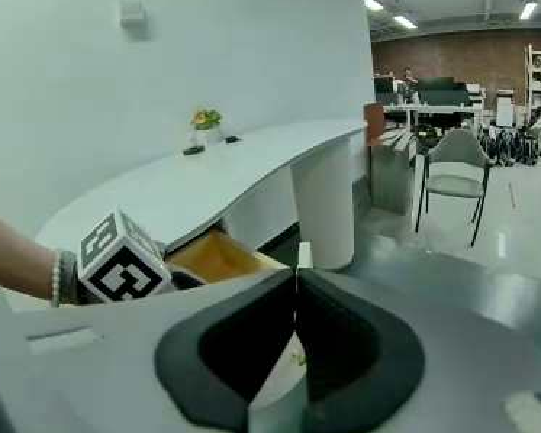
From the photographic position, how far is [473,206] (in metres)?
1.570

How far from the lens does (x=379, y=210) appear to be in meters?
1.944

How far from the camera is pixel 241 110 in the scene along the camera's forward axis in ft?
3.165

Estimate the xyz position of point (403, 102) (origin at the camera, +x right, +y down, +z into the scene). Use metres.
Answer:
(2.345, -1.937, 3.037)

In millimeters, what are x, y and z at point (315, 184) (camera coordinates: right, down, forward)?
(190, -132, 908)

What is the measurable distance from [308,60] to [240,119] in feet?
2.101

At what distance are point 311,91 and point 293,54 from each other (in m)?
0.266

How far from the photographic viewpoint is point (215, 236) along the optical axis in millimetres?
564

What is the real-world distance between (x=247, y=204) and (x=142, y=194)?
687 mm

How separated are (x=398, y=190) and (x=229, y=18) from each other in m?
1.799

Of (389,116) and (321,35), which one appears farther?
(389,116)

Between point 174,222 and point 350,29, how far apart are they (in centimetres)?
190.1

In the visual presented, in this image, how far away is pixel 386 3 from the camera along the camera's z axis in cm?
252.4

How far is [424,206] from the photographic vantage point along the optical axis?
181.8 centimetres

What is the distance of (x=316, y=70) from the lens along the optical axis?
1.180 metres

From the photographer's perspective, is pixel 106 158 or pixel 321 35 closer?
pixel 106 158

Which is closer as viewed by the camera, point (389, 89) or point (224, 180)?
point (224, 180)

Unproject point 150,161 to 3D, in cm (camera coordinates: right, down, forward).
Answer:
(-47.3, -19.4, 79.6)

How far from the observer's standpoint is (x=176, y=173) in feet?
2.018

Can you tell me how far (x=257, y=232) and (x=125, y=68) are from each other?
1.005 m

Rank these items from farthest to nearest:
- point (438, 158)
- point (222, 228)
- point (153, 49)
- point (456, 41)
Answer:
point (456, 41) → point (438, 158) → point (153, 49) → point (222, 228)

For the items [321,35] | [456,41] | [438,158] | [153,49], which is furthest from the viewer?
[456,41]

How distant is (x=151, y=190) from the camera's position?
1.713 ft
